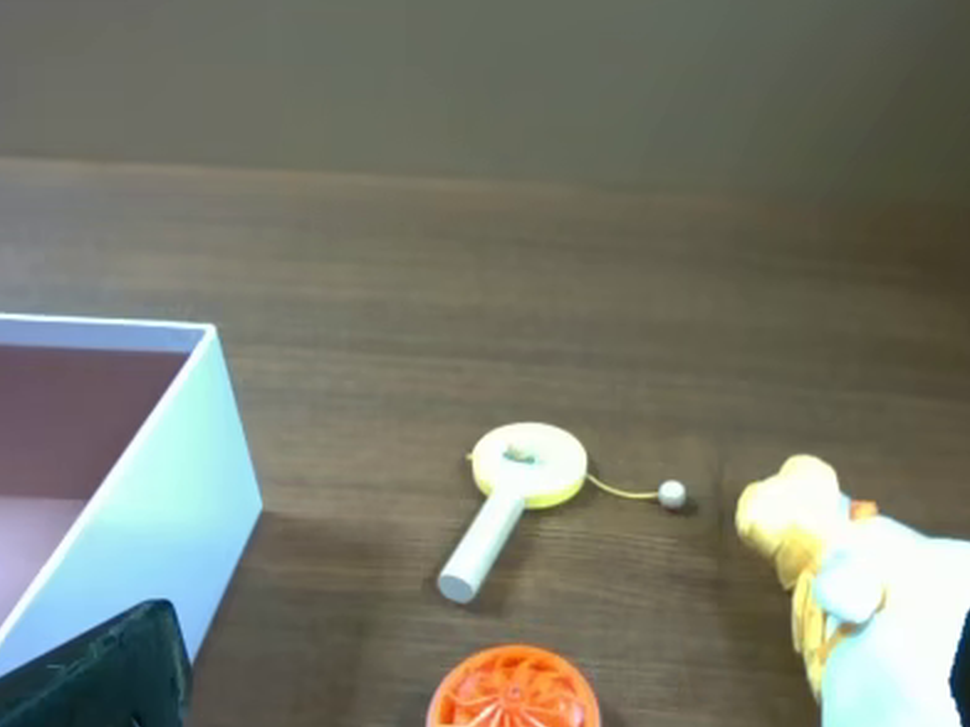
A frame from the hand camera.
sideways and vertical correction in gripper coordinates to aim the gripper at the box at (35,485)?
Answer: left by 0.231m, down by 0.117m
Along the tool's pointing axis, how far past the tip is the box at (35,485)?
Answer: 0.202m
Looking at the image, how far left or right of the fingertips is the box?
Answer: left by 0.231m
